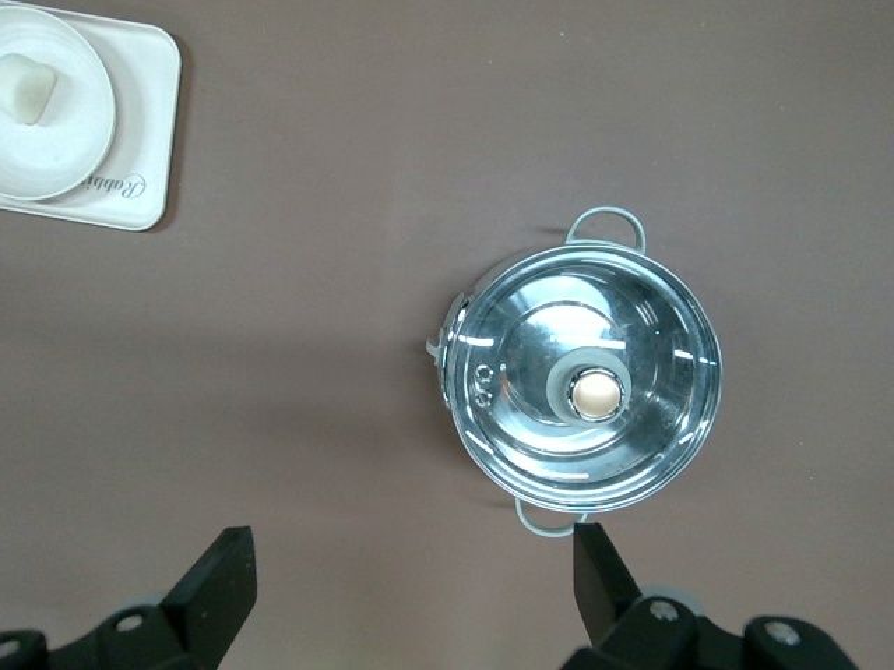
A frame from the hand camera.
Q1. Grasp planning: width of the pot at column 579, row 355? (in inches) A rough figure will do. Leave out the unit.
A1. 10

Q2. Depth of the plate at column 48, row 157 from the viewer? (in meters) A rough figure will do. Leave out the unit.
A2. 0.60

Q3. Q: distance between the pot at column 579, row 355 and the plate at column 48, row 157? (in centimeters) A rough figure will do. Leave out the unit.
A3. 62

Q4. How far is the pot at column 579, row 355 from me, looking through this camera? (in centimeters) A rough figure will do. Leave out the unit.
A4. 45

